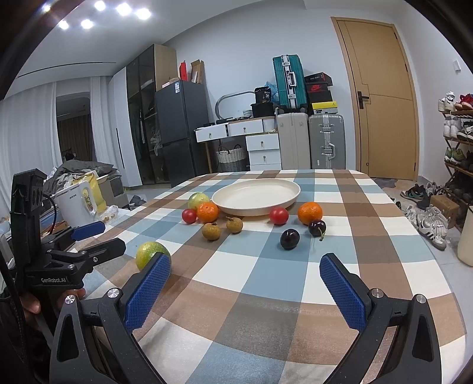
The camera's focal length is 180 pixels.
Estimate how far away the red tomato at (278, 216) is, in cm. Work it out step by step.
Actual span ≈ 3.2 cm
Opposite edges: (269, 216), (288, 216)
Span in the image = 288 − 269 = 19 px
Depth = focal length × actual span ÷ span in the image = 180 × 3.2 ÷ 19 = 30.3 cm
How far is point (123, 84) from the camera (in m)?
2.131
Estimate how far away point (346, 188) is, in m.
0.416
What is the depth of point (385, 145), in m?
1.629
